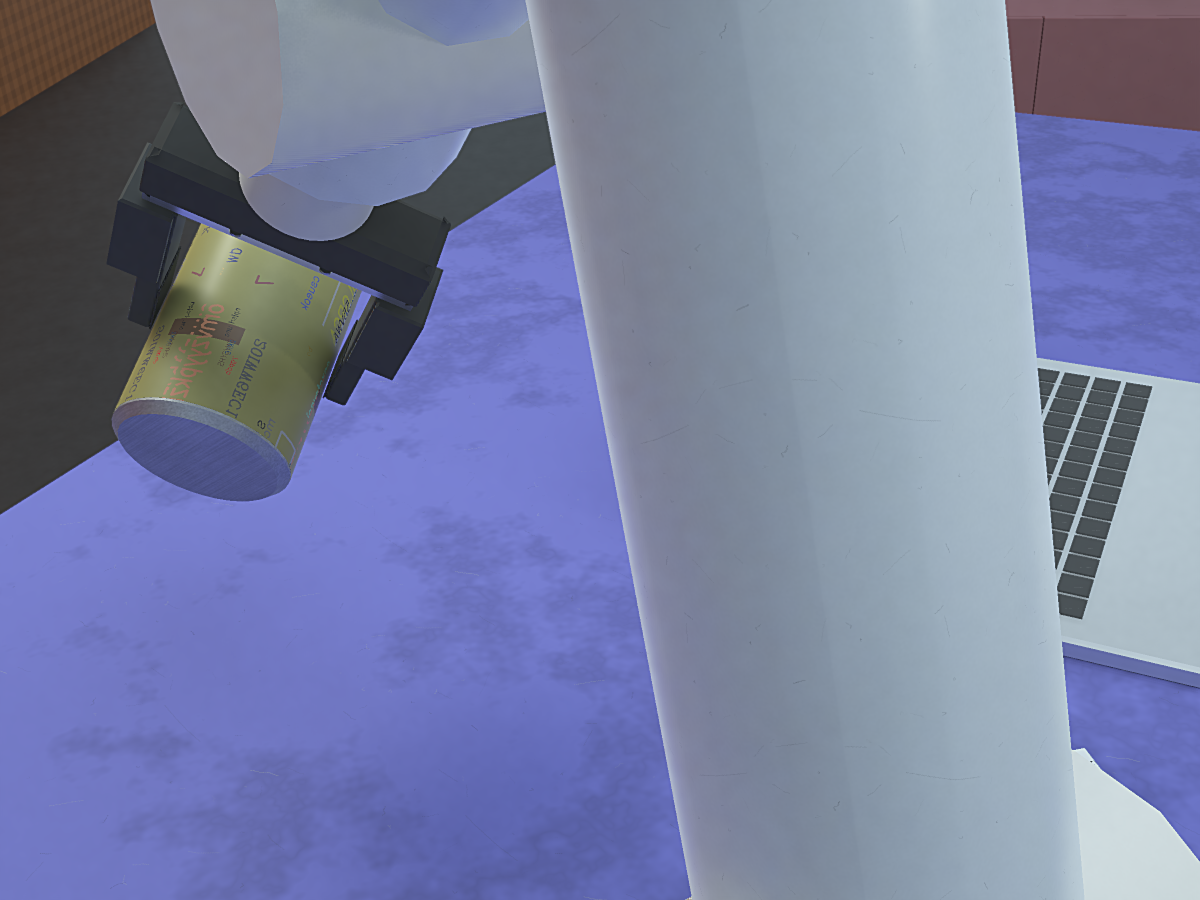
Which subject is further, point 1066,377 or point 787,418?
point 1066,377

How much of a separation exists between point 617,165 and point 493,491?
0.619m

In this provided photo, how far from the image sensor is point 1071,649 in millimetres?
684

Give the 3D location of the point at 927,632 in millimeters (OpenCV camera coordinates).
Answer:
(56, 31, 241)

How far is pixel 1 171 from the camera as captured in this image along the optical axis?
12.650 feet

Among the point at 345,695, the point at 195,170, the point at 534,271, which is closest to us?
the point at 195,170

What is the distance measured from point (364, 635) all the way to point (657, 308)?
1.708 ft

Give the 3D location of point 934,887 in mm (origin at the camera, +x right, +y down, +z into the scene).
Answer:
(61, 79, 256)

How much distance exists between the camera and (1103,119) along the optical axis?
2.207 m

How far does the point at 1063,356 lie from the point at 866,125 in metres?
0.799

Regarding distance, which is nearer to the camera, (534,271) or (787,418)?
(787,418)

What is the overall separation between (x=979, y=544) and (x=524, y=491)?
23.96 inches

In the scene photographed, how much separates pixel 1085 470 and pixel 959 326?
623 mm

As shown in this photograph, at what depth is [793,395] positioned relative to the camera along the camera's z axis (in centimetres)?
22.8

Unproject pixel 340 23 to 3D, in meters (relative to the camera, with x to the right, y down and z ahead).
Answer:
(-0.062, -0.102, 0.338)

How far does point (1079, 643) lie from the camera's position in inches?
26.80

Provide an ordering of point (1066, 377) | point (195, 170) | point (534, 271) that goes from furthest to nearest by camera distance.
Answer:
point (534, 271), point (1066, 377), point (195, 170)

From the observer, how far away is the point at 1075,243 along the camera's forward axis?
1138mm

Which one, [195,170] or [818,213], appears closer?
[818,213]

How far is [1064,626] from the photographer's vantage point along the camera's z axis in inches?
27.19

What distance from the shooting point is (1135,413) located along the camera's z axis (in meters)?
0.868

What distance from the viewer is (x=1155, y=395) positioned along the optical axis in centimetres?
88.9

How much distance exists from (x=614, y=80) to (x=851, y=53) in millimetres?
37
